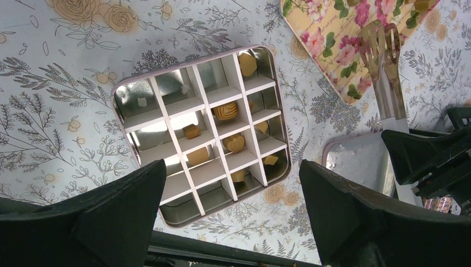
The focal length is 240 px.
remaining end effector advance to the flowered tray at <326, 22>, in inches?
10.5in from the fingertips.
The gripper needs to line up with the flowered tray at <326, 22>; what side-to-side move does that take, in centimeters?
For the flowered tray at <326, 22>: 13.3cm right.
